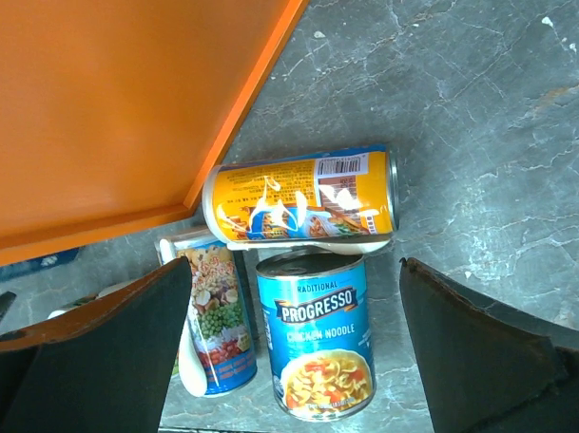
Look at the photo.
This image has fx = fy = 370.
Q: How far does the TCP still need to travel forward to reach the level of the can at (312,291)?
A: about 0.044m
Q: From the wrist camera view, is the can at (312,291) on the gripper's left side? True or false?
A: false
